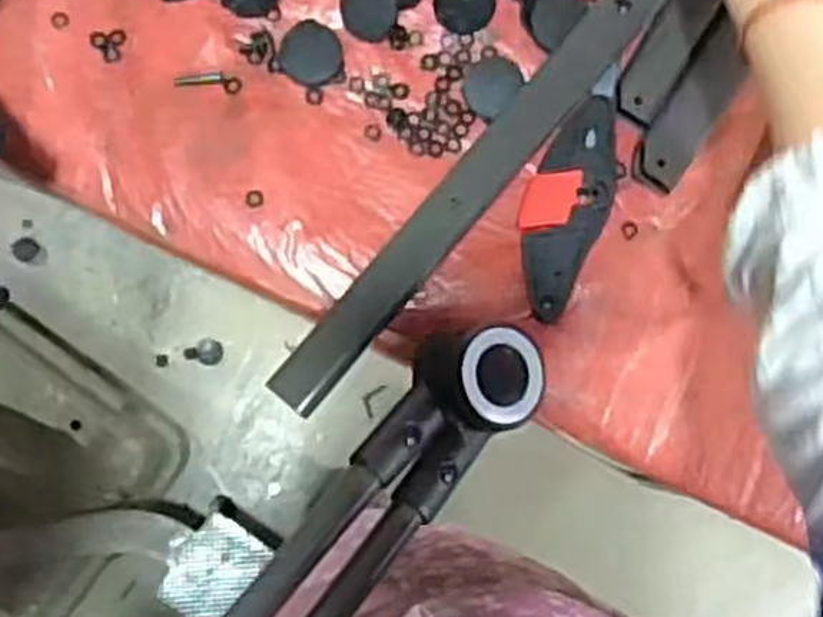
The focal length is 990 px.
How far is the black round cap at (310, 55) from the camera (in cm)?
54.9
